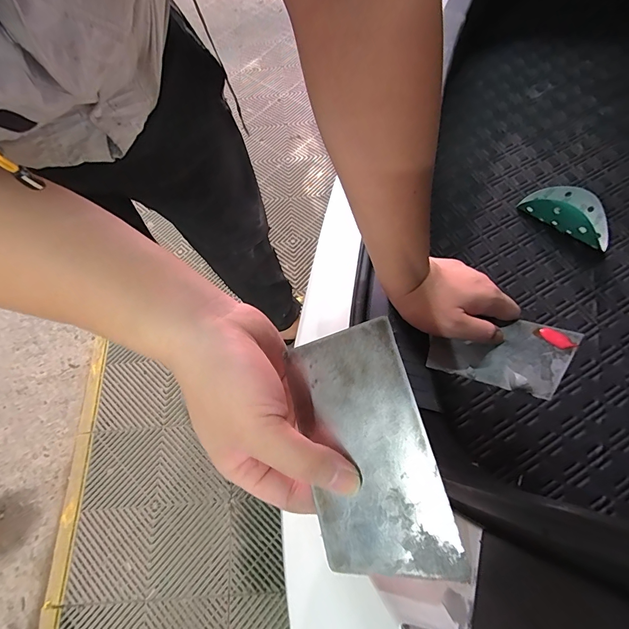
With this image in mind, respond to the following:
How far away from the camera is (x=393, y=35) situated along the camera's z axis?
0.689ft

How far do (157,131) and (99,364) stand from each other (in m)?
0.875

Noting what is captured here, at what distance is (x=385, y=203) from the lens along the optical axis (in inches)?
11.76

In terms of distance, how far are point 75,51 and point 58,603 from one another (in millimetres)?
1166

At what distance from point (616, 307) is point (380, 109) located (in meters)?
0.507

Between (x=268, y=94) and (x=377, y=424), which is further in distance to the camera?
(x=268, y=94)

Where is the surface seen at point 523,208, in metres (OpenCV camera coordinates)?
(0.340, -0.173, 0.606)

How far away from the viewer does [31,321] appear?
3.878 feet

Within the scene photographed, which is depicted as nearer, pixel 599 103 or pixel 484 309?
pixel 484 309

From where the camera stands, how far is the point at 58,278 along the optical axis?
0.232 metres

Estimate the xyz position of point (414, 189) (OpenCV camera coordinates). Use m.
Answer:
(0.078, -0.097, 0.289)

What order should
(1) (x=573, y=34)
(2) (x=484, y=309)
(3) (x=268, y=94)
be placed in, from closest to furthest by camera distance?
(2) (x=484, y=309)
(1) (x=573, y=34)
(3) (x=268, y=94)

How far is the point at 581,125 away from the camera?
0.694m

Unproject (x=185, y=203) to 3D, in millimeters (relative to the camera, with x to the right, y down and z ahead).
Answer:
(-204, -175, 578)

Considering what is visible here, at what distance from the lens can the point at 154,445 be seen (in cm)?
101.8

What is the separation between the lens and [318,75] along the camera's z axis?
24.8 cm

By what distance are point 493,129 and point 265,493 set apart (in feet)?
2.475

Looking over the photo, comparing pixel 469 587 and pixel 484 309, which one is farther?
pixel 484 309

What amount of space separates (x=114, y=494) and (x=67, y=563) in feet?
0.587

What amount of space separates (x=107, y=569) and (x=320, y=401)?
1.030 metres

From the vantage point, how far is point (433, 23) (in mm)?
215

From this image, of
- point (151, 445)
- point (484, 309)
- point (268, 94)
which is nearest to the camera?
point (484, 309)

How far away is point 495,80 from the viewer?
0.755 m
